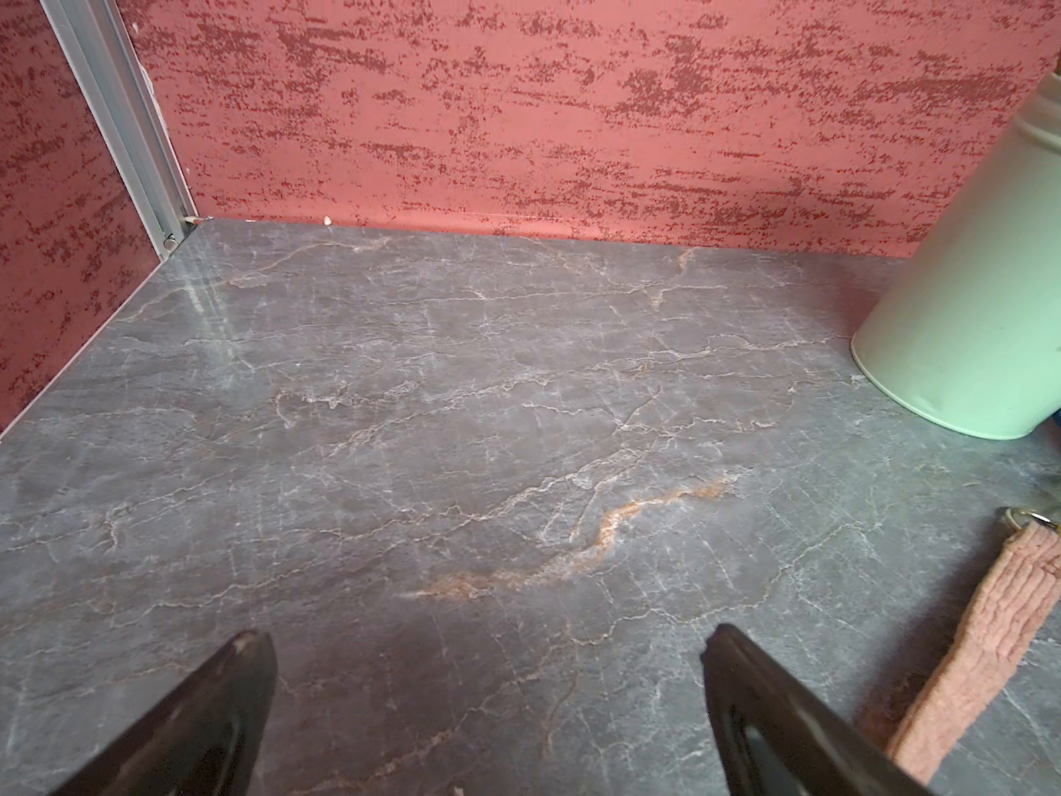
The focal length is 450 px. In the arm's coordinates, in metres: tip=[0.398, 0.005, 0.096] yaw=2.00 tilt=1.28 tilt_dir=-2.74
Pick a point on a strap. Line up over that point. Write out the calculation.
Strap: at (943, 706)
Spot straight below the gripper: (469, 743)
Offset right in the picture ≈ 0.172 m
Offset up in the picture ≈ 0.009 m
Picture right, in the arm's axes = (cos(yaw), sin(yaw)) = (cos(2.00), sin(2.00)) = (-0.416, 0.909)
Picture up, in the arm's axes = (-sin(yaw), cos(yaw)) = (-0.909, -0.416)
Move = offset right * picture right + offset up * picture up = 0.172 * (-0.416, 0.909) + 0.009 * (-0.909, -0.416) = (-0.080, 0.153) m
Goal = tip + move = (0.398, 0.005) + (-0.080, 0.153) = (0.318, 0.158) m
Length of the move = sqrt((-0.080)^2 + 0.153^2) = 0.173 m
Lined up before moving (within 0.02 m)? 0.173 >= 0.02, so no
